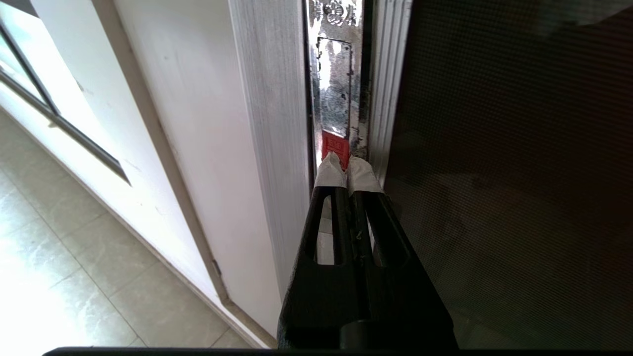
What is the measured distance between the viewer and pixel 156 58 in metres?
0.534

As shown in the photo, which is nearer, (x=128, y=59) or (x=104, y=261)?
(x=128, y=59)

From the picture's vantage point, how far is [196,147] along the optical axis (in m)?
0.632

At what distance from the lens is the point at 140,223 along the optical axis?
132.6 cm

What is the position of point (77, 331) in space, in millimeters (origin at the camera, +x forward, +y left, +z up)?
(1323, 1015, -641)

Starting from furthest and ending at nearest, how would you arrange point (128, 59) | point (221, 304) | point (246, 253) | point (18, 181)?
1. point (18, 181)
2. point (221, 304)
3. point (246, 253)
4. point (128, 59)

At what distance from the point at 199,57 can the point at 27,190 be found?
74.80 inches

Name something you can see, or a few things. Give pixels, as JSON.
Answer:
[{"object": "shiny metal latch plate", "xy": [335, 93]}, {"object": "small red latch button", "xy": [336, 145]}]

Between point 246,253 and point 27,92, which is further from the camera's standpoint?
point 27,92

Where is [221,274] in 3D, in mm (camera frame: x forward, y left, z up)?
(1105, 336, -332)

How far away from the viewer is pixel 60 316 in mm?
1355

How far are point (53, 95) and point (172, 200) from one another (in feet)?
2.874

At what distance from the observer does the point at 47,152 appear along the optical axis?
1.846 metres

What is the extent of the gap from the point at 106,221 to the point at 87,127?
0.624 m

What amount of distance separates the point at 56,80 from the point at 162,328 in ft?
3.502

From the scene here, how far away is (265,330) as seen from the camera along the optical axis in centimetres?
119.5

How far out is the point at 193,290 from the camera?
1394 mm

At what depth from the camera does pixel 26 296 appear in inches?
54.52
